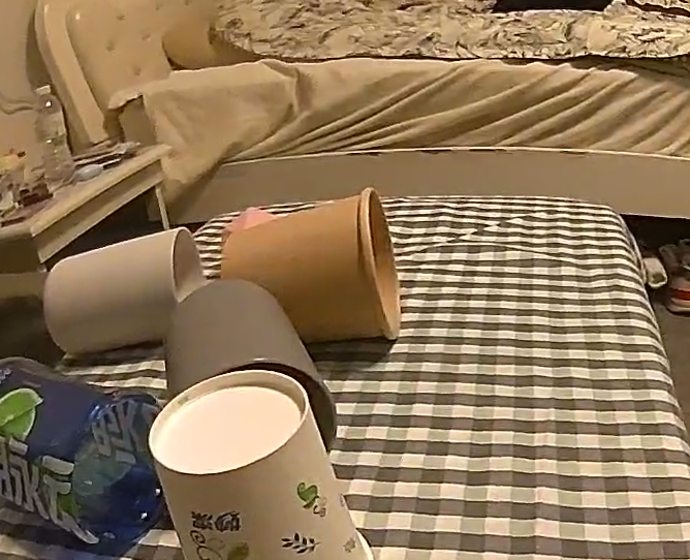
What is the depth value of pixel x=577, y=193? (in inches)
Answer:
Depth: 50.1 in.
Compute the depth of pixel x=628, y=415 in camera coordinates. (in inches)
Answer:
I'd say 11.2 in.
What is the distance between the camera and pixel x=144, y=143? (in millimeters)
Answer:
Close to 1535 mm.
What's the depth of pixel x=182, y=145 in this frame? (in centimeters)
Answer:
Somewhere near 149.7 cm.
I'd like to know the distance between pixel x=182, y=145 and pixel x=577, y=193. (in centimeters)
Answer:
That's roughly 91.2 cm.
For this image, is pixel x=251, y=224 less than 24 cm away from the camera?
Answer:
no
